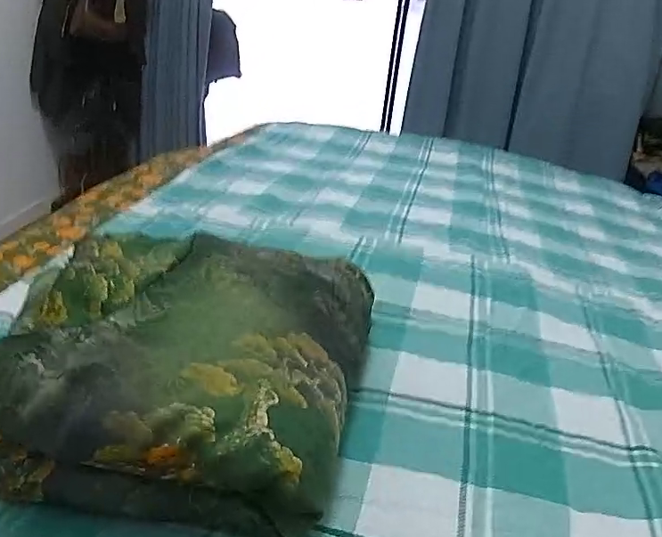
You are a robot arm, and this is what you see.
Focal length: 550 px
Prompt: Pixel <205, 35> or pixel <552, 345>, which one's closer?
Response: pixel <552, 345>

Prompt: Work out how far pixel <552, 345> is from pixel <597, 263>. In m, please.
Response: 0.42 m

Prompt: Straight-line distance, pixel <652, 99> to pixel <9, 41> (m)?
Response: 2.86 m

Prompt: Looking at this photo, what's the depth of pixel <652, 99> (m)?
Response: 2.18 m

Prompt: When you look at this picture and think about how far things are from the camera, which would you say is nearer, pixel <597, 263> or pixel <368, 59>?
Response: pixel <597, 263>

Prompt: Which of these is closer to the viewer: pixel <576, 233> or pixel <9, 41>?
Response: pixel <576, 233>

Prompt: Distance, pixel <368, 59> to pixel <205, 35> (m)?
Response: 0.98 m

